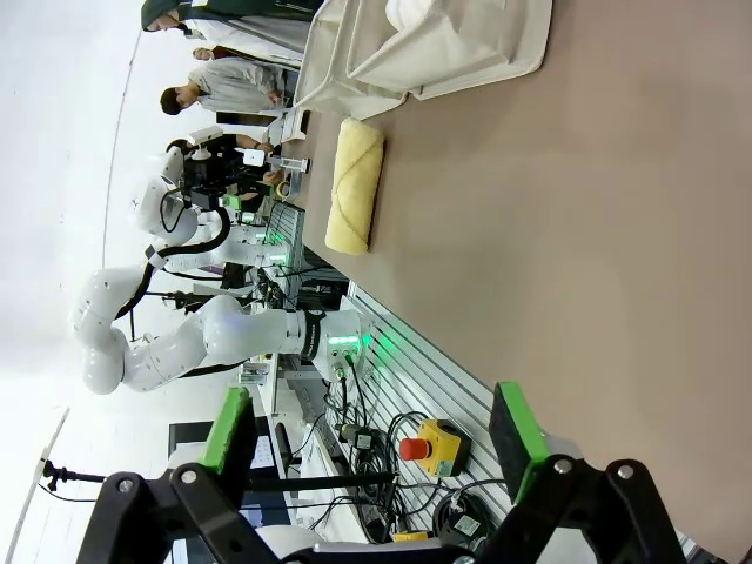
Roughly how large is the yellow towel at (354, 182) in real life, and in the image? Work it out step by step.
Physical size ≈ 21.2 cm
Edge pixels: (343, 251), (364, 125)
Apparent size = √((364 - 343)² + (251 - 125)²) = 128 px
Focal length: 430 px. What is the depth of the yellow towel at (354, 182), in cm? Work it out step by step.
Distance from the camera = focal length · physical size / apparent size = 430 · 21.2 / 128 = 71.2 cm
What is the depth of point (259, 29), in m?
1.75
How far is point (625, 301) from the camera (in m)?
0.28
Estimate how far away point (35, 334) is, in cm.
434.9
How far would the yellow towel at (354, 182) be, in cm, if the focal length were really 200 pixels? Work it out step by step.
Distance from the camera = focal length · physical size / apparent size = 200 · 21.2 / 128 = 33.1 cm
